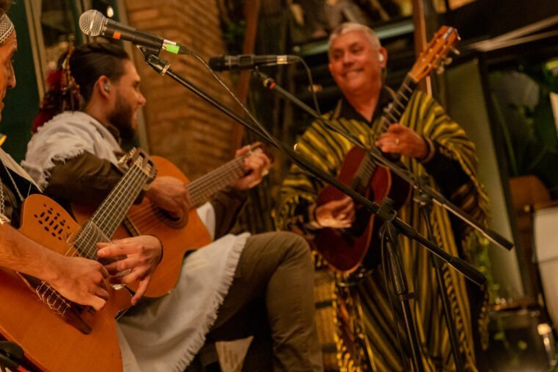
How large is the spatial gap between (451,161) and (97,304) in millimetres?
1966

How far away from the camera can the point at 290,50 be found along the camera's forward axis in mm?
6541

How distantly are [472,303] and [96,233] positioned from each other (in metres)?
1.87

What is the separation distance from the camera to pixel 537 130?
714cm

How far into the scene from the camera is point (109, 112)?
10.3ft

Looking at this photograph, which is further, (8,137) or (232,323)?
(8,137)

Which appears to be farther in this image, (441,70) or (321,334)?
(321,334)

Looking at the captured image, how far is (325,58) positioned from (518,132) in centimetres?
193

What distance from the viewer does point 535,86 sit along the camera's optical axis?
7.39m

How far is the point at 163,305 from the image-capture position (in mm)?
2816

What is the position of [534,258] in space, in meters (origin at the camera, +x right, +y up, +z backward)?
(1.53, -0.43, -4.96)

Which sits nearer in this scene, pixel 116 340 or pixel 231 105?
pixel 116 340

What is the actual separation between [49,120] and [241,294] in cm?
97

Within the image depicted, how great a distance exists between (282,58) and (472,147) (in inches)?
57.5

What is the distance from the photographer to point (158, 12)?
5.38 m

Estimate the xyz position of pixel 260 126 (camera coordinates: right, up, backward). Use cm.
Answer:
(-5, 16, -219)

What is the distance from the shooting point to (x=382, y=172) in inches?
127

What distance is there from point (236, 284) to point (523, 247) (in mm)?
3426

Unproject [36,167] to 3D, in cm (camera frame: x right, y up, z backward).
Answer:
(-83, 6, -276)

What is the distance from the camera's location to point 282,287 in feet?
9.50

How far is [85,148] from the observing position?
9.13 ft

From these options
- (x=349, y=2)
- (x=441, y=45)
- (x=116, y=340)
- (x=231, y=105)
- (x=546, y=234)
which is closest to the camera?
(x=116, y=340)

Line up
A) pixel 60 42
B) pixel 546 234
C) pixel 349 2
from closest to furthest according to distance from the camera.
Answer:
pixel 60 42 < pixel 546 234 < pixel 349 2
